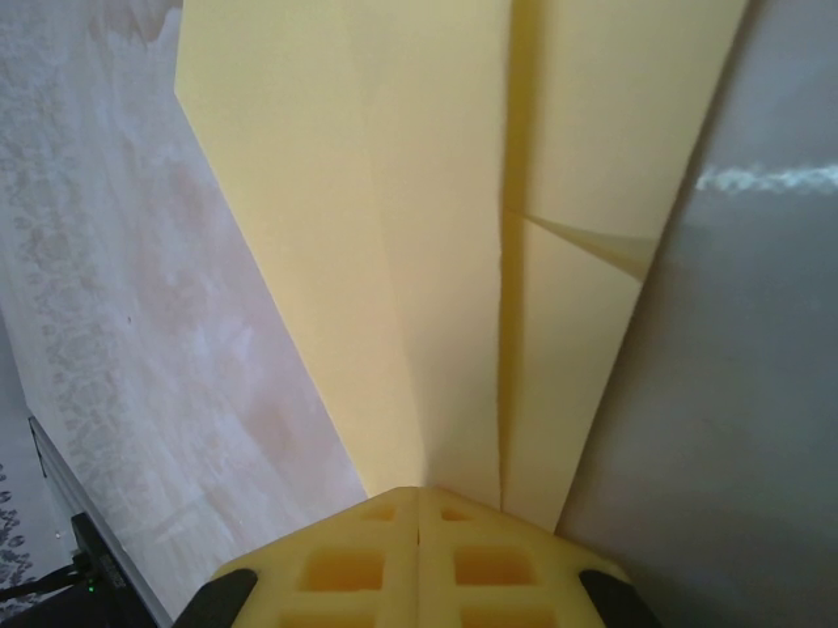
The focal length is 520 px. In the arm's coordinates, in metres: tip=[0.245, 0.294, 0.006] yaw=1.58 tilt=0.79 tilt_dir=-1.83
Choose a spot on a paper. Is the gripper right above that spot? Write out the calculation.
Paper: at (432, 262)
Spot straight below the gripper: (430, 509)
Error right in the picture ~ 0.002 m
Error up in the picture ~ 0.046 m
Picture right, in the arm's axes = (cos(yaw), sin(yaw)) = (cos(1.58), sin(1.58)) = (-0.009, 1.000)
Picture up, in the arm's axes = (-sin(yaw), cos(yaw)) = (-1.000, -0.009)
Move = error right * picture right + error up * picture up = 0.002 * (-0.009, 1.000) + 0.046 * (-1.000, -0.009) = (-0.046, 0.002) m
New position = tip + move = (0.245, 0.294) + (-0.046, 0.002) = (0.199, 0.296) m
Distance to move = sqrt((-0.046)**2 + 0.002**2) = 0.046 m
Lined up (within 0.02 m)? 0.046 >= 0.02, so no
